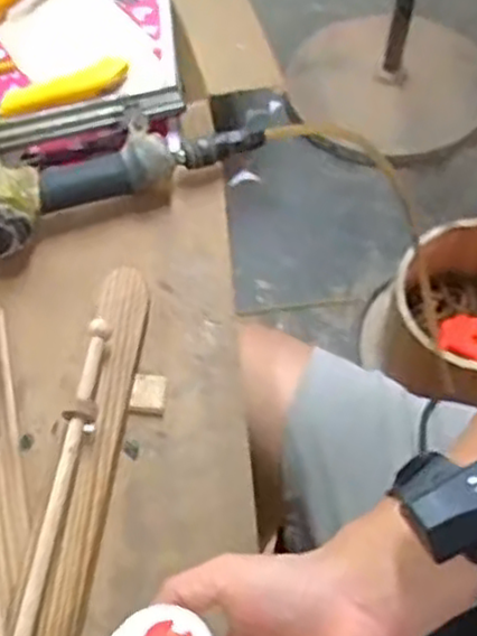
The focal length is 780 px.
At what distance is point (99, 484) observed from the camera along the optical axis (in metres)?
0.549

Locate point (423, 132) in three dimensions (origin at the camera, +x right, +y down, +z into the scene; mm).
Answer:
(329, -335, 1456)

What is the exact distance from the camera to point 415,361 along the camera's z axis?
2.988 feet

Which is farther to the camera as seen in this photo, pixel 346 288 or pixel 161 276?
pixel 346 288

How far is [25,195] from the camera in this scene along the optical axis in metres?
0.630

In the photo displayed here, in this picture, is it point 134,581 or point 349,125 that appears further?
point 349,125

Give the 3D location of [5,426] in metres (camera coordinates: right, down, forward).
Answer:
(-0.174, 0.081, 0.566)

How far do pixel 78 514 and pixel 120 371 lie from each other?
4.41 inches

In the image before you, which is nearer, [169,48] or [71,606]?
[71,606]

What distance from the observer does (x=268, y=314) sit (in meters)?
1.322

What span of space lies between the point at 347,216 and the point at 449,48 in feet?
1.212

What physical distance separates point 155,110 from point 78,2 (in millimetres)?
217

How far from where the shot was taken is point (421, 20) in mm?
1481

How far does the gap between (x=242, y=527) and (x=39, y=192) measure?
0.313 m

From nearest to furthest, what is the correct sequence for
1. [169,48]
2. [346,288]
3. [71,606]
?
[71,606]
[169,48]
[346,288]

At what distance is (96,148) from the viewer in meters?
0.714

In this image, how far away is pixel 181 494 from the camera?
562 mm

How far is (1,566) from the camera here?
1.703 feet

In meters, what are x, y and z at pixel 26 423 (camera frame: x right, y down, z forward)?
(-0.161, 0.081, 0.579)

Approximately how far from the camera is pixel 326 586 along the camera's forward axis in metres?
0.438

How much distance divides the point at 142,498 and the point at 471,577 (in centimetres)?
22.8

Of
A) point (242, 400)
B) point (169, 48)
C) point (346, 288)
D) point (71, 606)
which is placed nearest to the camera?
point (71, 606)

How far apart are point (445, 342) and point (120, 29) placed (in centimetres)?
54.7
